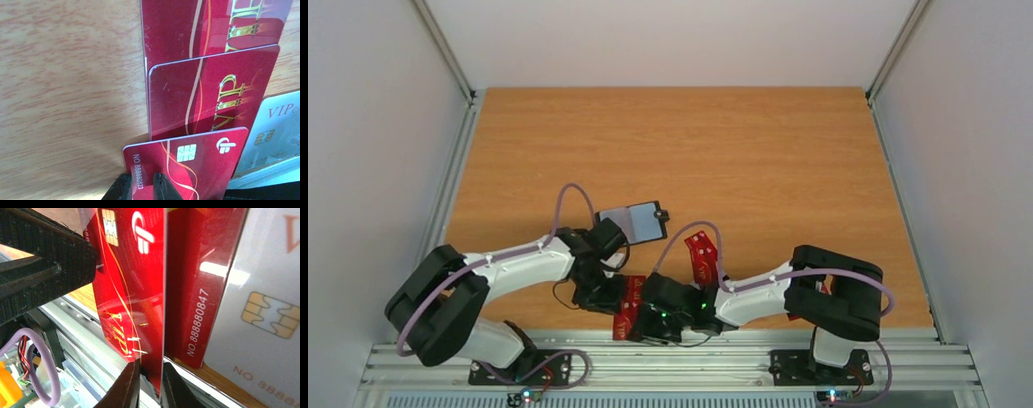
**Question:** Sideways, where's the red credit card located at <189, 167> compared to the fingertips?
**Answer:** 23 mm right

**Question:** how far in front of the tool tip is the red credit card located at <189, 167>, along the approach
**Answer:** 6 mm

